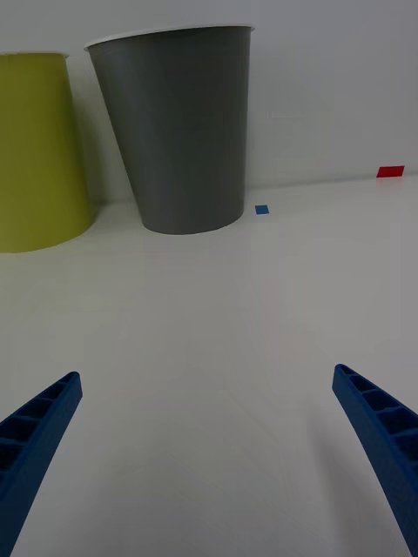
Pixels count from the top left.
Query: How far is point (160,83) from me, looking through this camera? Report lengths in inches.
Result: Around 14.1 inches.
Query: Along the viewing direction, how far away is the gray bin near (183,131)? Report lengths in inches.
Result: Around 15.4 inches.
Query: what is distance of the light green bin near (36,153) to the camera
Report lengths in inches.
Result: Around 16.4 inches.
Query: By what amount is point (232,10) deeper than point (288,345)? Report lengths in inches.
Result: Around 8.3 inches.
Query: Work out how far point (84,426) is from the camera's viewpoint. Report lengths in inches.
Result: Around 8.7 inches.
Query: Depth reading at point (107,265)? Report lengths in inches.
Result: Around 16.2 inches.
